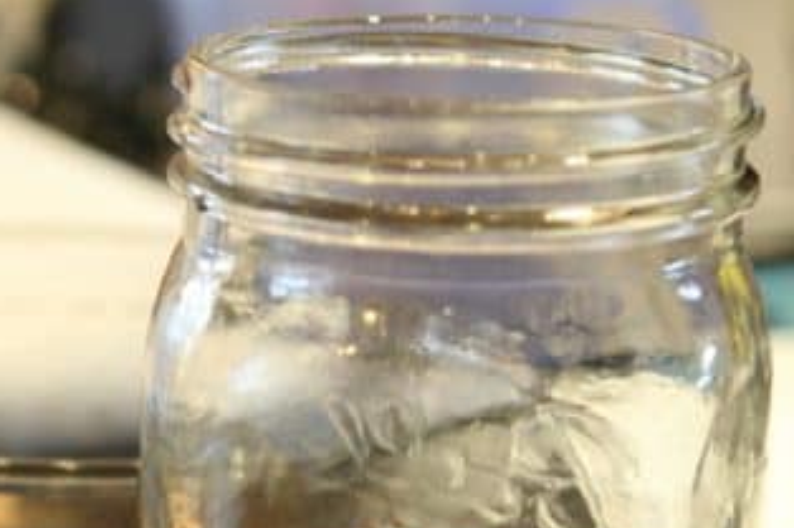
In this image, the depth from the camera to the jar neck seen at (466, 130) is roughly 0.620 meters.
